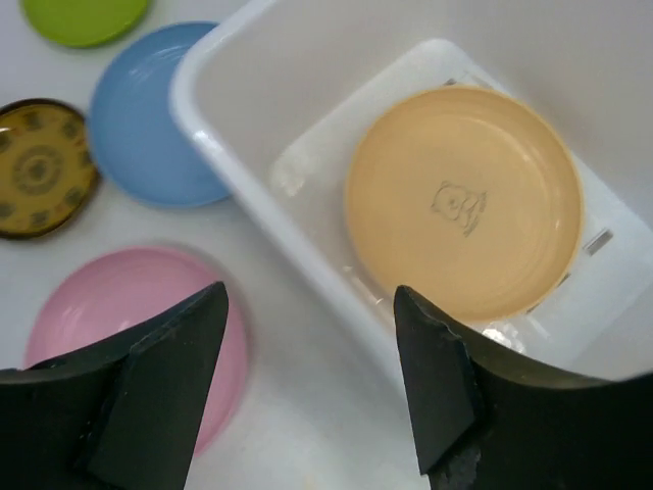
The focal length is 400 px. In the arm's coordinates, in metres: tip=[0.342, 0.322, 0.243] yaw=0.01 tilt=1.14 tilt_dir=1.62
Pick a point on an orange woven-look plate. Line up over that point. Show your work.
Orange woven-look plate: at (463, 194)
Where the gripper would land: (340, 330)
Error right in the image: about 0.108 m
Error up in the image: about 0.112 m
Image right, in the arm's axes = (cos(yaw), sin(yaw)) = (cos(0.01), sin(0.01)) = (1.000, 0.010)
Image up, in the arm's axes = (-sin(yaw), cos(yaw)) = (-0.010, 1.000)
Move = error right * image right + error up * image up = 0.108 * (1.000, 0.010) + 0.112 * (-0.010, 1.000) = (0.107, 0.113) m
Goal = tip + move = (0.342, 0.322) + (0.107, 0.113) = (0.449, 0.435) m
Length of the move = sqrt(0.107^2 + 0.113^2) = 0.156 m
Lined up to begin with (within 0.02 m)? 0.156 >= 0.02, so no
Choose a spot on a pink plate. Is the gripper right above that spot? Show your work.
Pink plate: at (123, 288)
Where the gripper would land: (340, 330)
Error right in the image: about -0.208 m
Error up in the image: about 0.038 m
Image right, in the arm's axes = (cos(yaw), sin(yaw)) = (cos(0.01), sin(0.01)) = (1.000, 0.010)
Image up, in the arm's axes = (-sin(yaw), cos(yaw)) = (-0.010, 1.000)
Move = error right * image right + error up * image up = -0.208 * (1.000, 0.010) + 0.038 * (-0.010, 1.000) = (-0.208, 0.036) m
Goal = tip + move = (0.342, 0.322) + (-0.208, 0.036) = (0.134, 0.358) m
Length of the move = sqrt((-0.208)^2 + 0.036^2) = 0.211 m
Lined up (within 0.02 m)? 0.211 >= 0.02, so no
